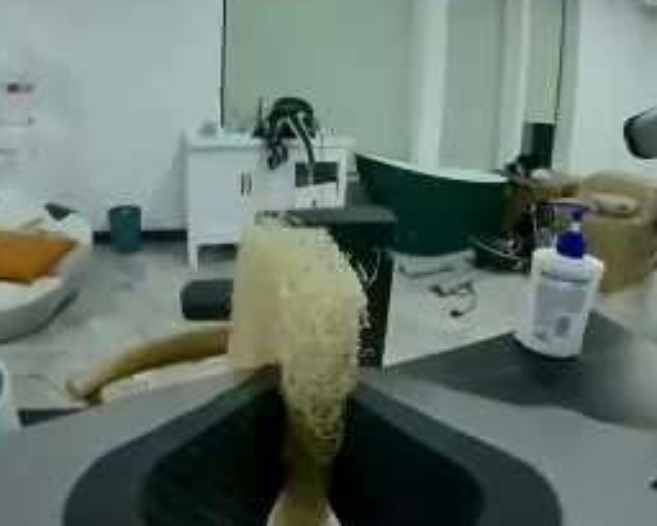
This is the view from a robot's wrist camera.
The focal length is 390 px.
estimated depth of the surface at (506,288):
2.33 m
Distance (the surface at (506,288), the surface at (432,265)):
0.51 m
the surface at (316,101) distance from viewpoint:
2.73 m
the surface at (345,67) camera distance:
2.70 m
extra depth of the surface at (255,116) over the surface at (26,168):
0.75 m
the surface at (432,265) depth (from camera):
2.62 m
